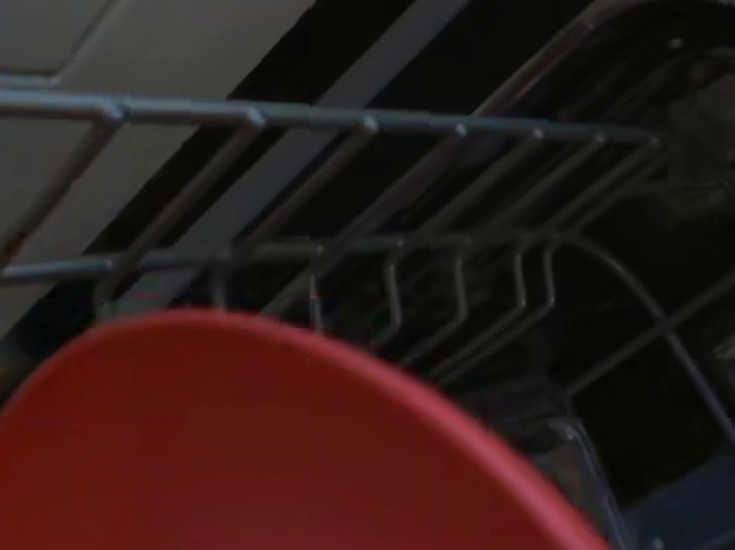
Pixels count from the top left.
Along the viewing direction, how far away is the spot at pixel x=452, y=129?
26.3 cm
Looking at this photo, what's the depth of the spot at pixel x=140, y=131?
36.8 cm
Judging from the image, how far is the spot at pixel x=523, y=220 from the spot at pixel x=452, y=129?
11.1 cm
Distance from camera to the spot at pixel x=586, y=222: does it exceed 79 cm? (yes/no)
no
